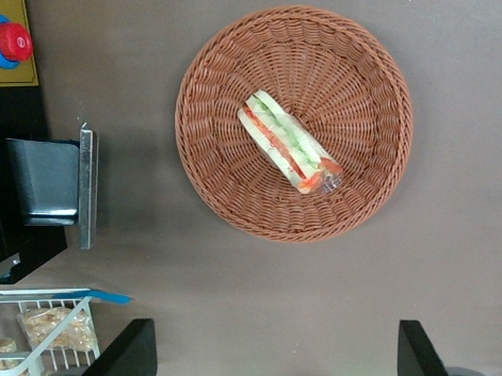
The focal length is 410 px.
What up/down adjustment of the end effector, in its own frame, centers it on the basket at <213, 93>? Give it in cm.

up by 11.9

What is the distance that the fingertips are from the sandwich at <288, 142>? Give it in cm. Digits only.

32.9

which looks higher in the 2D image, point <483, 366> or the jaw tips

the jaw tips

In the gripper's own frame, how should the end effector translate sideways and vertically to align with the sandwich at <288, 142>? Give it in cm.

left by 1.2, then up by 5.9

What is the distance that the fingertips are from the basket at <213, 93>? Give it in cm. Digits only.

43.1

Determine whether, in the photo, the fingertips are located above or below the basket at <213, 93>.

below

